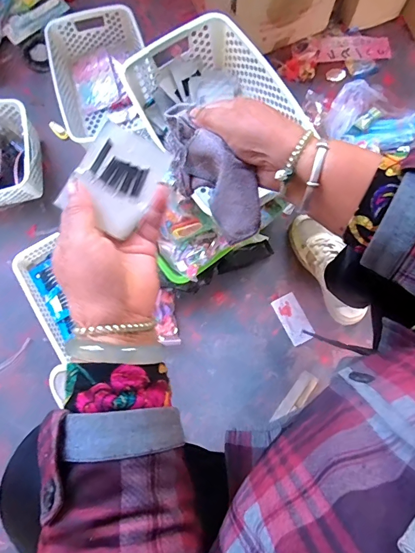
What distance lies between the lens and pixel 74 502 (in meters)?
0.244

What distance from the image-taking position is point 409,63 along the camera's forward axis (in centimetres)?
91.2

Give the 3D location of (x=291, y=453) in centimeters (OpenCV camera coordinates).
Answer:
(5.7, 11.9, 25.6)

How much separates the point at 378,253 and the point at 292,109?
1.072 feet

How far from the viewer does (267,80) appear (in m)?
0.577

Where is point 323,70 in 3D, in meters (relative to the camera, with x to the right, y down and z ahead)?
(0.279, -0.497, 0.919)

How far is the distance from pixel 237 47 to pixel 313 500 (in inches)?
24.40

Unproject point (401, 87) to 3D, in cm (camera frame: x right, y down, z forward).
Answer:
(46.1, -44.9, 90.8)

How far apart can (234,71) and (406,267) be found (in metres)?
0.485

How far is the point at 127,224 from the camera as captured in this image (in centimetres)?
31.3

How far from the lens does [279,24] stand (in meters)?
0.816

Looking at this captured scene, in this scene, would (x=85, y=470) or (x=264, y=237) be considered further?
(x=264, y=237)

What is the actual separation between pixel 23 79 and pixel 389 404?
101.4 cm

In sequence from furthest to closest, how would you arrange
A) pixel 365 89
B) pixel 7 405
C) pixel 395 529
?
pixel 365 89 → pixel 7 405 → pixel 395 529

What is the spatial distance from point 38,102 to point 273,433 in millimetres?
880

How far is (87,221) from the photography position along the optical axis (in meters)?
0.279

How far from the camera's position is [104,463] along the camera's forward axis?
0.246m

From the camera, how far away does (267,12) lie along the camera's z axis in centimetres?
77.7

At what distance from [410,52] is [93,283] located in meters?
1.022

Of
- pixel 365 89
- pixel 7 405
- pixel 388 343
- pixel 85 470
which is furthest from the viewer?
pixel 365 89

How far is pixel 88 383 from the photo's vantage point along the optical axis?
258 mm

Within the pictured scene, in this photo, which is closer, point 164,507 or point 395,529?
point 395,529

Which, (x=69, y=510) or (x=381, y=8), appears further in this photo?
(x=381, y=8)
